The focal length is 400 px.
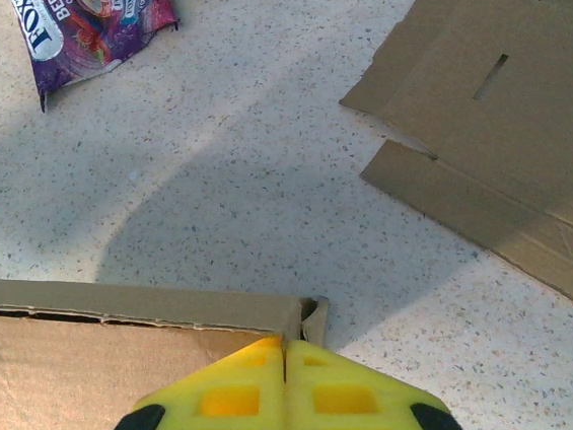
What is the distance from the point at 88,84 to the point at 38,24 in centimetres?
5.9

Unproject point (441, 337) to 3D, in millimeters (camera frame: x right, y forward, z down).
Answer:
(93, 237, 73)

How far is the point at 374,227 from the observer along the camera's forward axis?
265mm

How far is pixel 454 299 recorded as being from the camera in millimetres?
242

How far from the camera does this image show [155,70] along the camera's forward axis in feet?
1.123

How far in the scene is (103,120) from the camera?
335mm

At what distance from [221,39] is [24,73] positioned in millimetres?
196

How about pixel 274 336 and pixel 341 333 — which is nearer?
pixel 274 336

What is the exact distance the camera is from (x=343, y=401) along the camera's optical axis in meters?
0.072

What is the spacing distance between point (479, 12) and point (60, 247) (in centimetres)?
35.5

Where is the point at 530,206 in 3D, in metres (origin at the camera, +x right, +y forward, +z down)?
(0.152, 0.247, -0.005)

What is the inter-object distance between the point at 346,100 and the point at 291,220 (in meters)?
0.099

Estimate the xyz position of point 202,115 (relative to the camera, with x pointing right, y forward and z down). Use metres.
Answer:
(-0.068, 0.319, -0.080)

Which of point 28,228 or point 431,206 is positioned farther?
point 28,228

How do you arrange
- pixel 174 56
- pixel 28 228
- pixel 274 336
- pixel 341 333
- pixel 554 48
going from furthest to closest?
1. pixel 174 56
2. pixel 28 228
3. pixel 554 48
4. pixel 341 333
5. pixel 274 336

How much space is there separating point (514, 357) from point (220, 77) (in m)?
0.287

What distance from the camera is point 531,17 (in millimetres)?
277

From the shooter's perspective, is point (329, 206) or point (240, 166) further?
point (240, 166)

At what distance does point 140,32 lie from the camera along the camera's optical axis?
0.339 m

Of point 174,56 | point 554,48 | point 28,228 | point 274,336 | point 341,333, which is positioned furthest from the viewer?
point 174,56

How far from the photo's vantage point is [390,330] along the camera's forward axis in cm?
24.3

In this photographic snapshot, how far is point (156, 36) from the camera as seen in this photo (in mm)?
355

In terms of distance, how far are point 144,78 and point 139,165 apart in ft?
0.277
